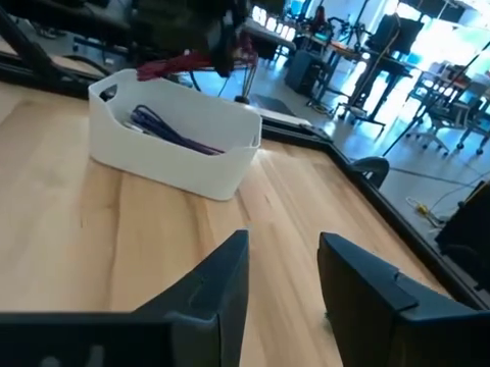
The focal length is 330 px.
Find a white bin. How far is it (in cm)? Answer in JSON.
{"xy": [213, 121], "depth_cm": 47.9}
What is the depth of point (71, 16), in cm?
70.8
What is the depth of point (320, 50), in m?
4.50
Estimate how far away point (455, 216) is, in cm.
222.0
